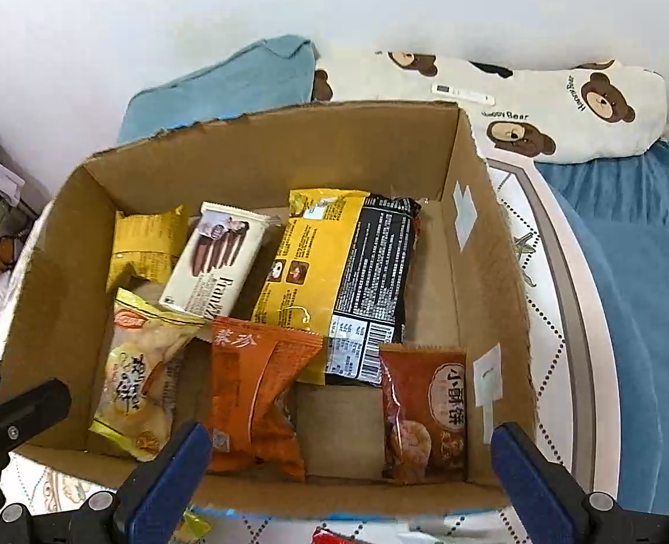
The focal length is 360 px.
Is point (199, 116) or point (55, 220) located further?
point (199, 116)

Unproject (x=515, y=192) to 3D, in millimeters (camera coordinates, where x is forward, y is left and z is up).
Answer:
(321, -177, 83)

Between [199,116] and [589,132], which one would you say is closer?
[589,132]

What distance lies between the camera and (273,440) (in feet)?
0.669

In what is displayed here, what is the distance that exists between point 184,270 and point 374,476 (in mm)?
205

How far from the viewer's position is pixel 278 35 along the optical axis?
2.837ft

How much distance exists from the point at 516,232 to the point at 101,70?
1345mm

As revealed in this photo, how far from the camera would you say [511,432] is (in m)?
0.086

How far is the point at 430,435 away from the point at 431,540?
7.9 cm

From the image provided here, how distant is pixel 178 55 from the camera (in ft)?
3.003

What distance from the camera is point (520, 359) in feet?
0.470

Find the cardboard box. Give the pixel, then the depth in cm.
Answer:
(258, 155), 27.0 cm

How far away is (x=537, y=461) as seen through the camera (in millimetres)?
72

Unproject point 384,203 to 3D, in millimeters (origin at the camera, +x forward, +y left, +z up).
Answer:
(263, -36, 51)

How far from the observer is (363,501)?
14.4 centimetres

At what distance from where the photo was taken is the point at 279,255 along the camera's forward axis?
0.255 metres

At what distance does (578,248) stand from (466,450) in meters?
0.210
